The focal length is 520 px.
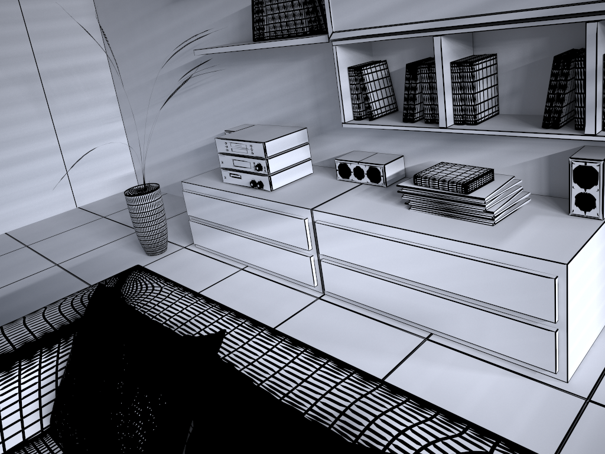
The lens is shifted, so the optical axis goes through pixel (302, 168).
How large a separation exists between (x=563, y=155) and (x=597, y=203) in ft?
0.90

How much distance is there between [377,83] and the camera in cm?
249

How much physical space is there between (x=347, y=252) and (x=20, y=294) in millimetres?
2039

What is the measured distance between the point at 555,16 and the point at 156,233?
248 cm

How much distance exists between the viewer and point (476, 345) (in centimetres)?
197

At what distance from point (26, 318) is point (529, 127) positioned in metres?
1.84

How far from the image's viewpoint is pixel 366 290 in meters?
2.31

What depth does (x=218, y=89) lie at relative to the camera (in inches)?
143

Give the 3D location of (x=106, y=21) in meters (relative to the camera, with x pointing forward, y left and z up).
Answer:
(4.47, 1.68, 1.27)

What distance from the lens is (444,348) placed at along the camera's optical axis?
2042mm

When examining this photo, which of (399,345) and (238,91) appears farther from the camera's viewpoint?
(238,91)

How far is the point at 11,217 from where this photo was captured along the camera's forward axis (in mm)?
4235

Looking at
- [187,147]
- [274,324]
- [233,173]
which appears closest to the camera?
[274,324]

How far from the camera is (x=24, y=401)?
145cm

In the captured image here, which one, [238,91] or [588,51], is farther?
[238,91]

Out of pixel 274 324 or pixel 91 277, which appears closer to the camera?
pixel 274 324

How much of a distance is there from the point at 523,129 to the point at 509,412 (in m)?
0.98

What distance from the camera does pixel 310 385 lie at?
1.13 meters

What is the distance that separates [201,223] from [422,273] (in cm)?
158

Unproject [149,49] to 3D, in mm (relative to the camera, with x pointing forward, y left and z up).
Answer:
(4112, 1206, 940)

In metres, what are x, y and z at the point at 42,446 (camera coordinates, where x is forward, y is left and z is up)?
(1.44, 0.72, -0.76)

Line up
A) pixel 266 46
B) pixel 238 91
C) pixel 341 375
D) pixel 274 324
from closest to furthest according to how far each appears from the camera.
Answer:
pixel 341 375 < pixel 274 324 < pixel 266 46 < pixel 238 91

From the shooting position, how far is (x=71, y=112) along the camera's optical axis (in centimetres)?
449
